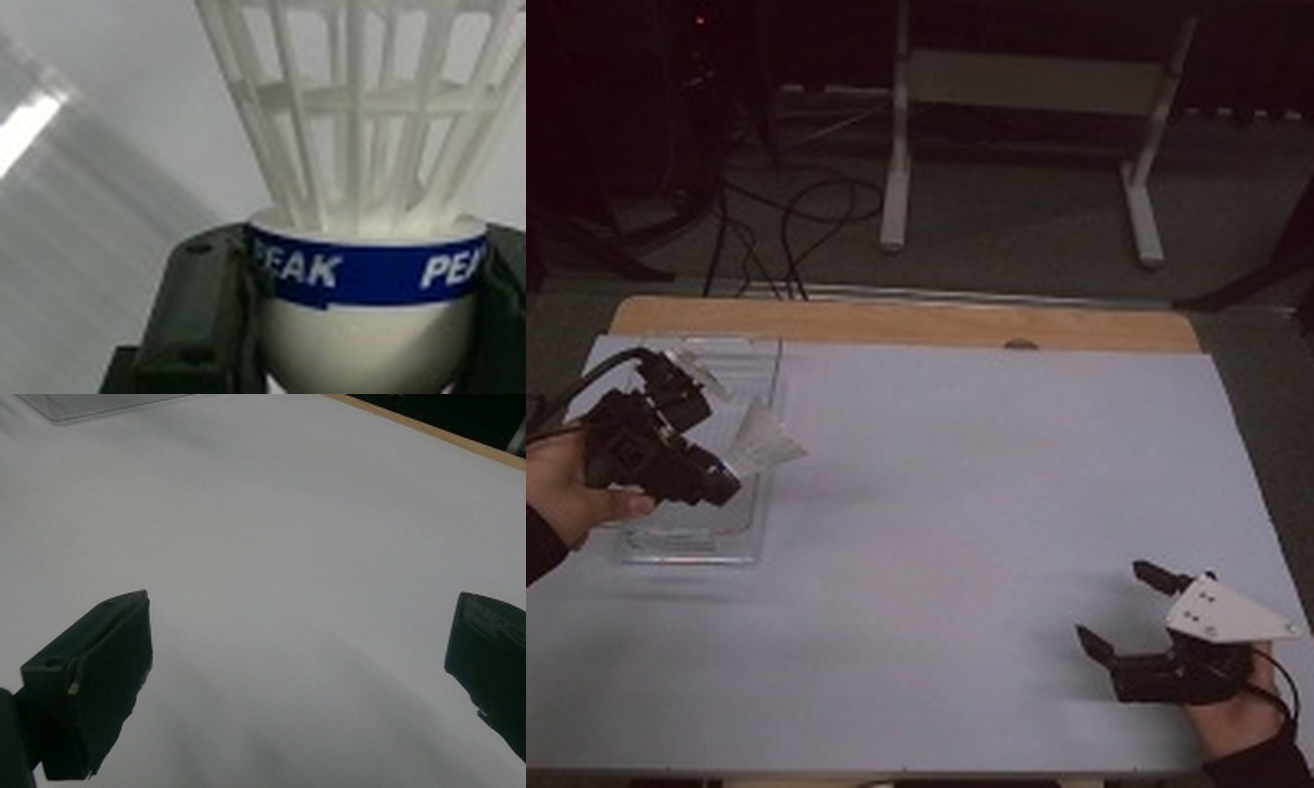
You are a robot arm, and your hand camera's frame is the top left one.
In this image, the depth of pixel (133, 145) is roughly 282 mm.
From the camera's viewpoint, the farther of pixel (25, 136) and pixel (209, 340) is pixel (25, 136).
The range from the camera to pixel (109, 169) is 280 mm.
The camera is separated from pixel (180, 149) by 282 mm.
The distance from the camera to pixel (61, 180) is 279 mm.
